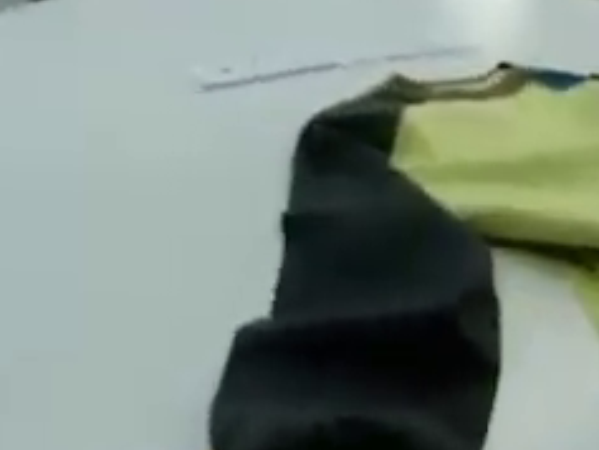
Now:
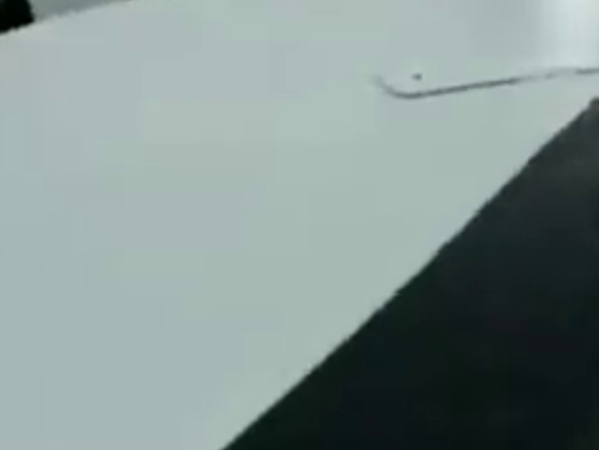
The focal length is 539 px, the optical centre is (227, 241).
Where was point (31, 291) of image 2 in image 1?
out of view
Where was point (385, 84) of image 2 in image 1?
[196, 76]
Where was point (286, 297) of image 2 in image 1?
[57, 252]
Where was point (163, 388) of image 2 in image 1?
out of view
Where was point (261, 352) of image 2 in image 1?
[27, 294]
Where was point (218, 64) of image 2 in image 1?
[66, 66]
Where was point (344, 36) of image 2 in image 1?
[184, 36]
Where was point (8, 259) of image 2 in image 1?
out of view
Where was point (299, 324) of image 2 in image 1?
[61, 272]
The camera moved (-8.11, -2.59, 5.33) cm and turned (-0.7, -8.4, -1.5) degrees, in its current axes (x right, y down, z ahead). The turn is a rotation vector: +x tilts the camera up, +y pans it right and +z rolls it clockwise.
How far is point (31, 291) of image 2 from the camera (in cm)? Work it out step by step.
Same point in image 1: out of view, so can't triangulate
Depth by eye ≈ 28.9 cm
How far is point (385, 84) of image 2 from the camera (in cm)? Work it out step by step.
Same point in image 1: (196, 76)
Lens distortion: too large to triangulate
Depth by eye ≈ 41.9 cm
